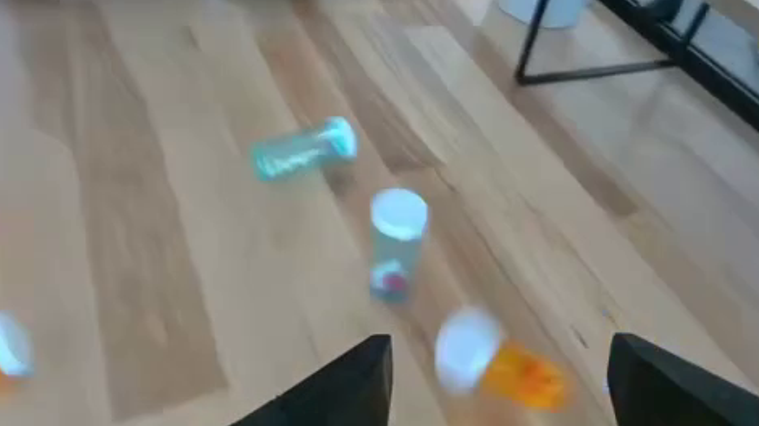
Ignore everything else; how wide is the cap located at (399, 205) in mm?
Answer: Approx. 26 mm
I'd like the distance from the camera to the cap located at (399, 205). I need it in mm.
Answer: Approx. 250 mm
